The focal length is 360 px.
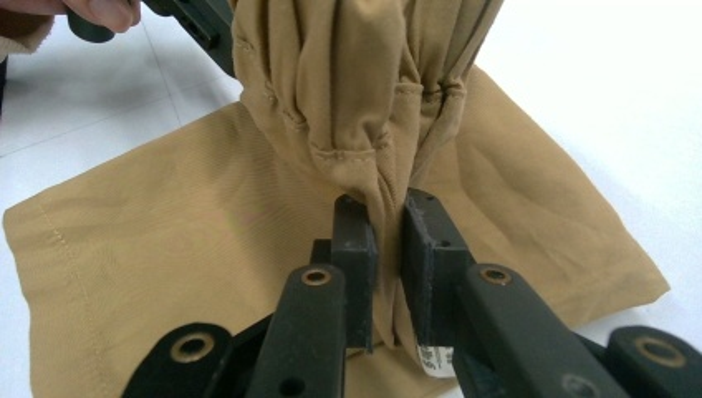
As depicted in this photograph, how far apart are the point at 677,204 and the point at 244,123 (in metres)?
0.22

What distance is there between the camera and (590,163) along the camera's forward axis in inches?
7.24

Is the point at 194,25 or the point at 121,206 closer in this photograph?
the point at 194,25

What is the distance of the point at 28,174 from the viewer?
0.21 meters

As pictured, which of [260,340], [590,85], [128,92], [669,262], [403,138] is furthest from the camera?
[128,92]

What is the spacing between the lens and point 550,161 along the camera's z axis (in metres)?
0.17

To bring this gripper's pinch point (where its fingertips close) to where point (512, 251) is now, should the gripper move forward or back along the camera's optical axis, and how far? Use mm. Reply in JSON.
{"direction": "forward", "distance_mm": 41}

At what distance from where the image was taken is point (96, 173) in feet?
0.67

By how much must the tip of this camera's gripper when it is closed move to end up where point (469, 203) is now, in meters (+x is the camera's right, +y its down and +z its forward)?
(0.048, -0.007, 0.059)

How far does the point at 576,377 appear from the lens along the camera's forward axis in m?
0.04

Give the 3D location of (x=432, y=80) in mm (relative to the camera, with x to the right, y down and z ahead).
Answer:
(20, -29, 88)

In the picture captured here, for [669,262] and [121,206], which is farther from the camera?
[121,206]

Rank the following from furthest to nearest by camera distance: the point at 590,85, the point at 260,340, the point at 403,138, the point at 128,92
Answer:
1. the point at 128,92
2. the point at 590,85
3. the point at 403,138
4. the point at 260,340

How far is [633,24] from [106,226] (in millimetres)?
361

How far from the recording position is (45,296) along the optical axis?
0.16 meters

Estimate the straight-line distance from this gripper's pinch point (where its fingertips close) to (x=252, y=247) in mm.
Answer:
80

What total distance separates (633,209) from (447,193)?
84mm

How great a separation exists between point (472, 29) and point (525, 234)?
10.4 cm

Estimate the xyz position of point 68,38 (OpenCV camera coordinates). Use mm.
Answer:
(-234, -134, 297)

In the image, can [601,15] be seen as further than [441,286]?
Yes

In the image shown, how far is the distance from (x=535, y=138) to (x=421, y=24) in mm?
124

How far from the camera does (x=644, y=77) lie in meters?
0.22

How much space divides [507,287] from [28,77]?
354mm

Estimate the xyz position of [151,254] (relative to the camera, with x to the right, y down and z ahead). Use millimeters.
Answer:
(-95, 26, 171)

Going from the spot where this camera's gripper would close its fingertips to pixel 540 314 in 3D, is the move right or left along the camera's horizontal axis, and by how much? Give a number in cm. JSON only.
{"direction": "right", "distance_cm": 2.2}

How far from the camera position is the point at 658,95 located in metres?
0.21

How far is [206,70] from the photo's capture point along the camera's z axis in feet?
0.85
